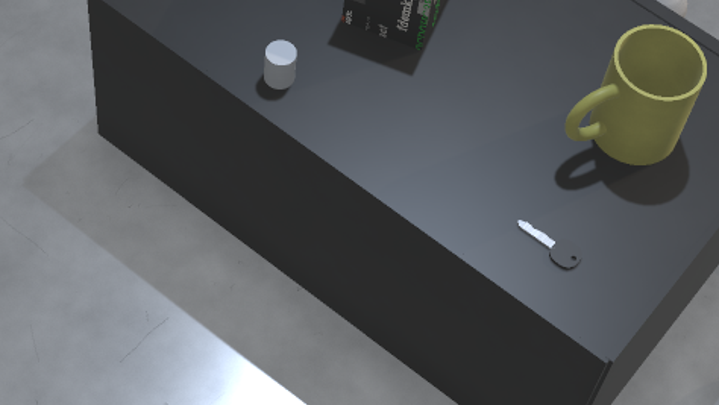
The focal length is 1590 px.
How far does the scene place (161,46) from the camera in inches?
46.71

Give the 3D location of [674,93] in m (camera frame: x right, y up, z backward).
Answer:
(0.233, 0.081, -1.169)

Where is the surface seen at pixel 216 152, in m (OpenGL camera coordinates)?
(-0.112, 0.039, -1.246)

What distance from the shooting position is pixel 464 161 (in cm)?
115.1

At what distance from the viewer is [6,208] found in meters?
1.323

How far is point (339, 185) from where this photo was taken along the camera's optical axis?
1.152m

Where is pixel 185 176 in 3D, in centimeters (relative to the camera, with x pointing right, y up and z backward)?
(-14.3, 2.1, -131.2)

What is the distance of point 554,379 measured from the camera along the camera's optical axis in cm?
113.7

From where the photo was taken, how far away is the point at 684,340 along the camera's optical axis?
1.314 meters

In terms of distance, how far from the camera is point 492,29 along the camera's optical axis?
1218 mm

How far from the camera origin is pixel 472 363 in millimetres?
1202

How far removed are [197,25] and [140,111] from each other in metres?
0.122

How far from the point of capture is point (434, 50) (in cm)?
120.2
